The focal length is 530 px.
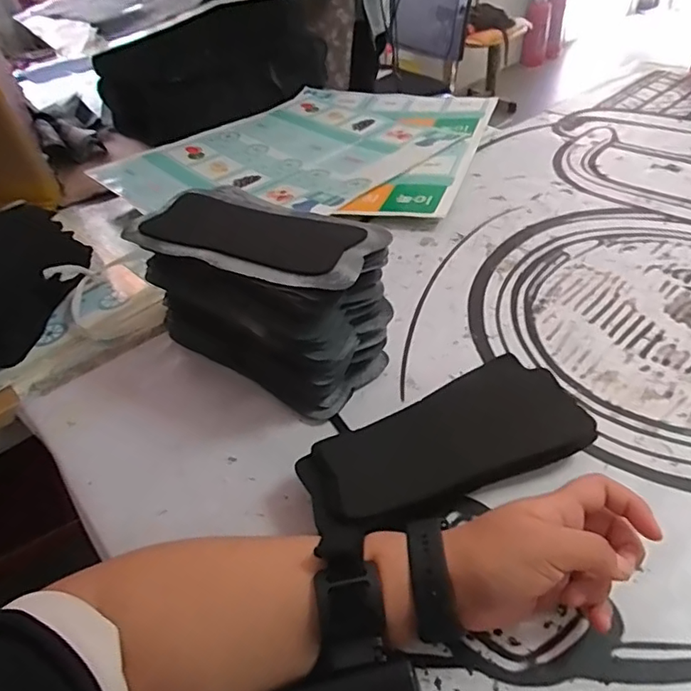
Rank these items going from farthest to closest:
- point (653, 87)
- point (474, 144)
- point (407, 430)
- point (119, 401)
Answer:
point (653, 87)
point (474, 144)
point (119, 401)
point (407, 430)

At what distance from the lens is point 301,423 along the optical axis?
46.3 centimetres

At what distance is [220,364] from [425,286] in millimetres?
234

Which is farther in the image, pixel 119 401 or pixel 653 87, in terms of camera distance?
pixel 653 87

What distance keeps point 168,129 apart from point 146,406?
69.0 cm

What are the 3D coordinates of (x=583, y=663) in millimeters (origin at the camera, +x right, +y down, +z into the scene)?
(139, 186, 312)

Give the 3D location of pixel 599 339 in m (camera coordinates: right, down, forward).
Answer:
(0.236, -0.005, 0.494)

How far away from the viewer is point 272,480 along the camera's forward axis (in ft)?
1.406

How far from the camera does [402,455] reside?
0.382m

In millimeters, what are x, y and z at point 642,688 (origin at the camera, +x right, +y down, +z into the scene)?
(167, 193, 300)

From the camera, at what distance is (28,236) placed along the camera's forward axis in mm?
579

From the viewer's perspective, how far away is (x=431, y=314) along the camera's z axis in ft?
1.803

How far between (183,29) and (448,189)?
507mm

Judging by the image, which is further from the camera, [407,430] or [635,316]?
[635,316]

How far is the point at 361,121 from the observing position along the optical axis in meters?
0.926

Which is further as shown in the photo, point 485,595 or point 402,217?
point 402,217

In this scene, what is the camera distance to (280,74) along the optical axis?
1.020 metres

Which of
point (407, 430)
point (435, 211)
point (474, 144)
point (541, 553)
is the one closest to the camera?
point (541, 553)

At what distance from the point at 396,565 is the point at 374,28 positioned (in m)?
1.250

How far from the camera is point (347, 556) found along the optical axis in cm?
30.2

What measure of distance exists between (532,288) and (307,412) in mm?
276

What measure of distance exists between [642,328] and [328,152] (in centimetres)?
54.5

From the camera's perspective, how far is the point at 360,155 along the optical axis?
0.831 meters
